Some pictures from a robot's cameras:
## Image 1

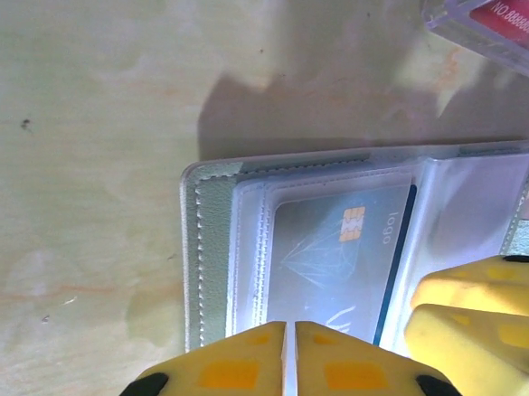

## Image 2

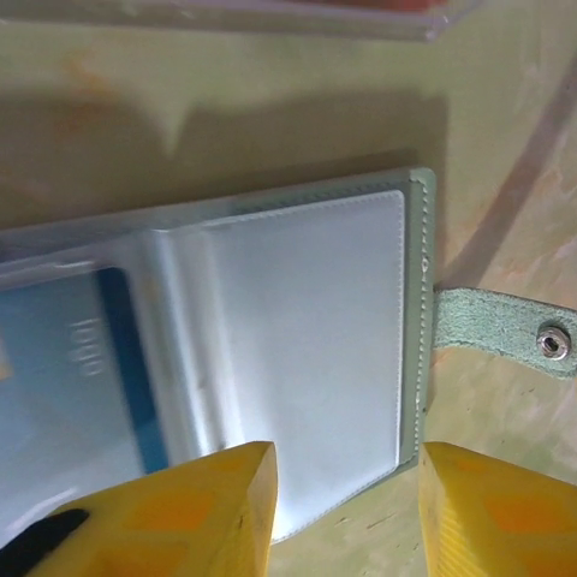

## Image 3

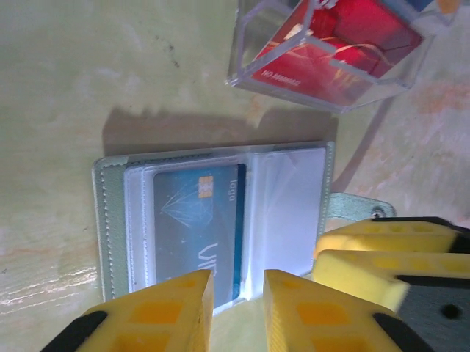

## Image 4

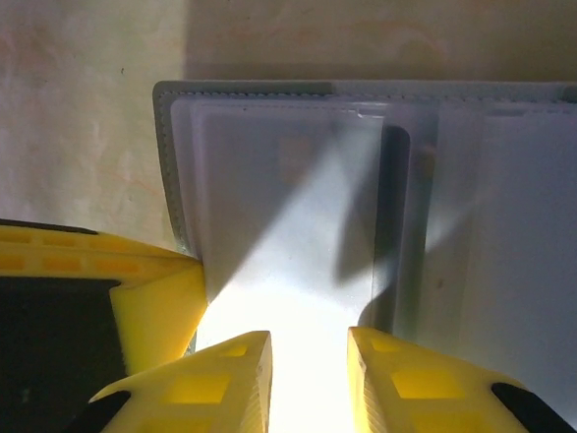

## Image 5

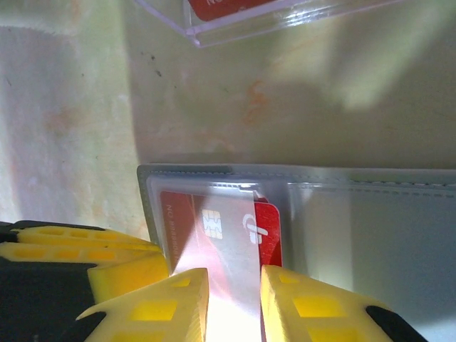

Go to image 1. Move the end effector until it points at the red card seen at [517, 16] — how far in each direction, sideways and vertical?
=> Move 66 millimeters to the right and 71 millimeters up to align with the red card seen at [517, 16].
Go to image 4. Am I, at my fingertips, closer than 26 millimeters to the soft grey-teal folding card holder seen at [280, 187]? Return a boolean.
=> false
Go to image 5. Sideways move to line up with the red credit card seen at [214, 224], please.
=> Probably 7 millimeters to the left.
